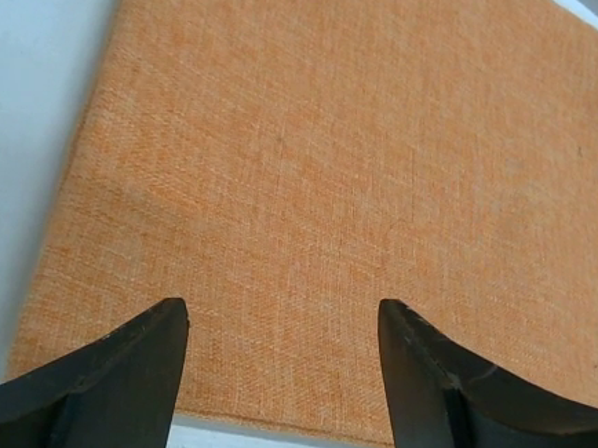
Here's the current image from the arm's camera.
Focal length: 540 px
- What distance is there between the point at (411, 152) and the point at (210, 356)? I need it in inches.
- 7.1 in
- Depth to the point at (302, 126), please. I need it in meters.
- 0.291 m
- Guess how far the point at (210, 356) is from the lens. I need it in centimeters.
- 21.8 cm
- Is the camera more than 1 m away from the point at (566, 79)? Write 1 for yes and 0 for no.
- 0
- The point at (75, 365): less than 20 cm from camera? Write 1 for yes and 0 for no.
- 1
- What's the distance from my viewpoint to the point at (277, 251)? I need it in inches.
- 10.1 in
